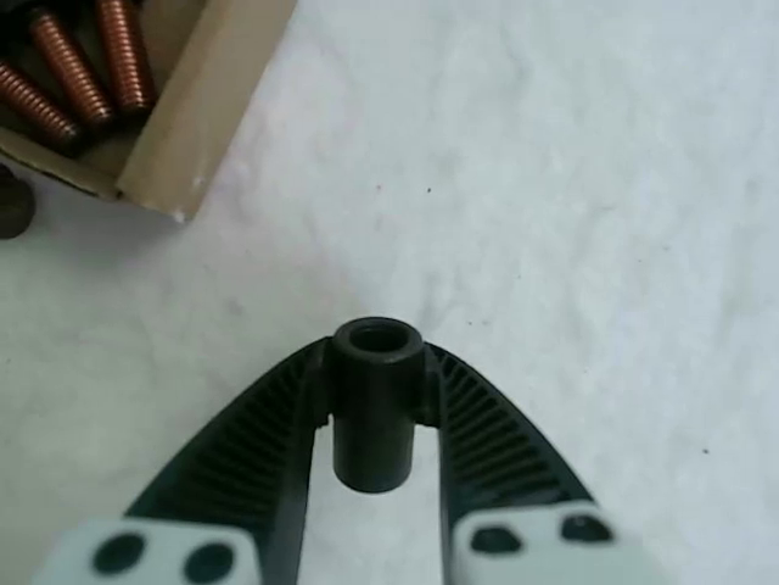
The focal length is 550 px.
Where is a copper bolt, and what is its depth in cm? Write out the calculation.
Position in the image: (134, 88)
Edges: (107, 62), (146, 52)
Span in the image = √((146 − 107)² + (62 − 52)²) = 40 px
True span ≈ 1.0 cm
Depth = focal length × true span ÷ span in the image = 550 × 1.0 ÷ 40 = 13.8 cm
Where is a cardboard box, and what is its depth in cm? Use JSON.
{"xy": [212, 48], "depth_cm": 11.3}
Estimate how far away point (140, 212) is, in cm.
15.3
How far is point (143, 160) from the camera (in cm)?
11.4
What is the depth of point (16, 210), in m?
0.145
